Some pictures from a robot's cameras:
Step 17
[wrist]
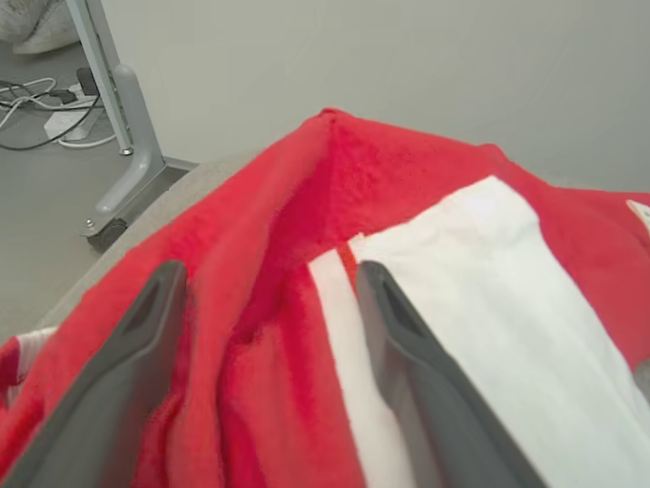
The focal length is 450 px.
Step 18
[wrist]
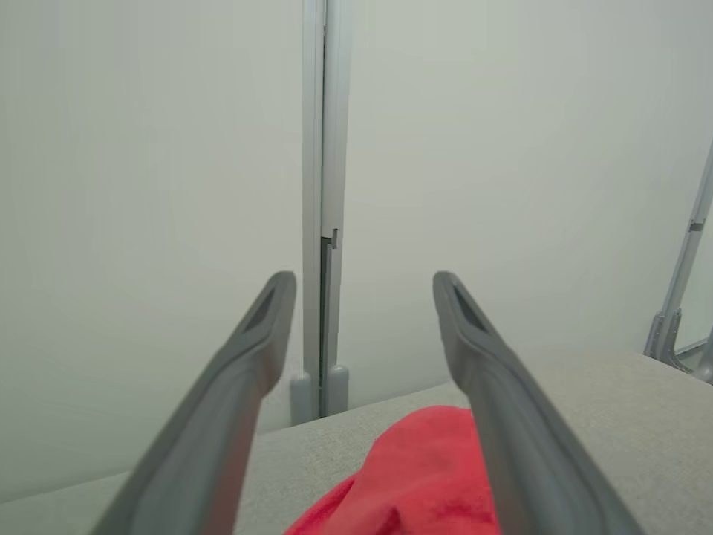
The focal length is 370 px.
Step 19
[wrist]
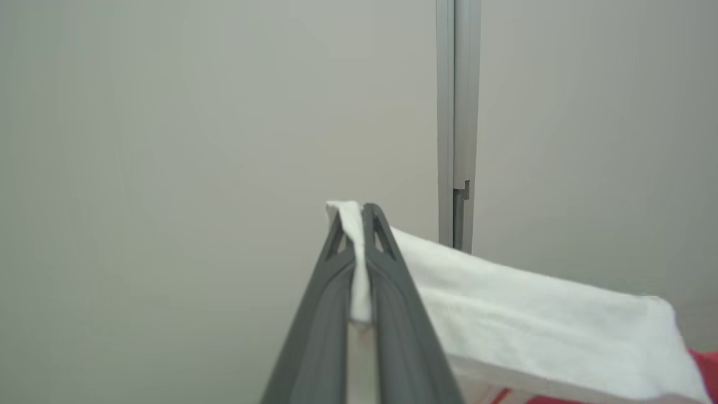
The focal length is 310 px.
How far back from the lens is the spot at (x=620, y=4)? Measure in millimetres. roughly 458 millimeters
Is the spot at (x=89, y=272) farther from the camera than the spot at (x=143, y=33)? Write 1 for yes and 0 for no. 1
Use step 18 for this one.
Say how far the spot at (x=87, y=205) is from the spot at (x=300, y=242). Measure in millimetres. roughly 278 millimeters
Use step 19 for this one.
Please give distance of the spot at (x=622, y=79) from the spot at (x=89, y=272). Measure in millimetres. roughly 911 millimeters
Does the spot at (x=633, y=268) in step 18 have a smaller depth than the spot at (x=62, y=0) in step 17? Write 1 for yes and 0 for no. 1
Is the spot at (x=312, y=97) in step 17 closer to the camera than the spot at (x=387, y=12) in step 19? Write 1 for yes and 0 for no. 0
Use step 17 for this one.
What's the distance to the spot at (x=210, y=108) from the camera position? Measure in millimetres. roughly 677 millimeters
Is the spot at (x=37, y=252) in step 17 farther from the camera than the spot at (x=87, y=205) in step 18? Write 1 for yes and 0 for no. 1
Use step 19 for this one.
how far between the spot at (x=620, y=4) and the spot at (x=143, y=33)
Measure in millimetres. roughly 712 millimeters
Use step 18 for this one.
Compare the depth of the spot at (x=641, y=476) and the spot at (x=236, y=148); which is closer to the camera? the spot at (x=641, y=476)
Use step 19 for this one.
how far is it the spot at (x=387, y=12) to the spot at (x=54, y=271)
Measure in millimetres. roughly 596 millimeters
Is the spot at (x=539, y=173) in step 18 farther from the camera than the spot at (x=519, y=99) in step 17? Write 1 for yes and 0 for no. 1
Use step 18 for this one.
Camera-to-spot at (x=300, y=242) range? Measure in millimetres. roughly 577 millimeters
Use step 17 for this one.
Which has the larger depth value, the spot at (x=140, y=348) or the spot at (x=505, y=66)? the spot at (x=505, y=66)
